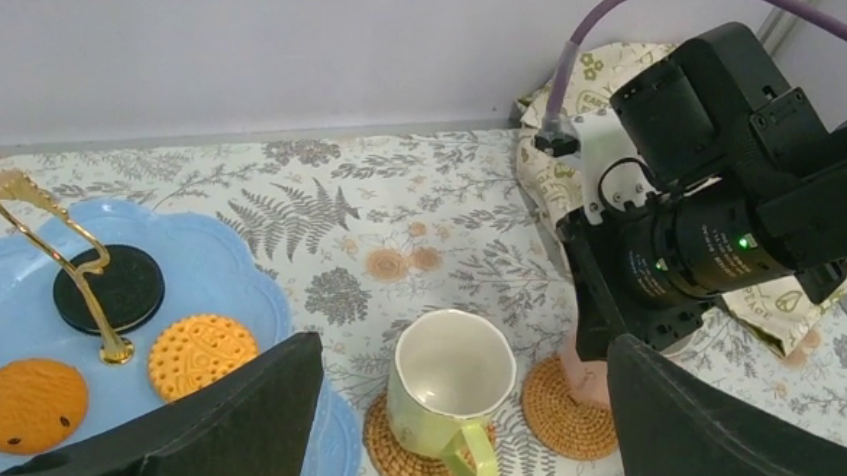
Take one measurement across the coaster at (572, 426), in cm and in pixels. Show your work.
True span ≈ 9.3 cm
Edge pixels: (528, 376), (604, 456)
Span in the image = √((604 - 528)² + (456 - 376)²) = 110 px
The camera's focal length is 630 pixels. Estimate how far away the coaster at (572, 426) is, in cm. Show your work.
Distance = focal length × true span / span in the image = 630 × 9.3 / 110 = 53.3 cm
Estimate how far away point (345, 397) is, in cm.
51.3
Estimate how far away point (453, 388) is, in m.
0.49
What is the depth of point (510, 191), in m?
0.70
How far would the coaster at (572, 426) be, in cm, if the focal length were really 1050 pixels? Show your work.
Distance = focal length × true span / span in the image = 1050 × 9.3 / 110 = 88.8 cm
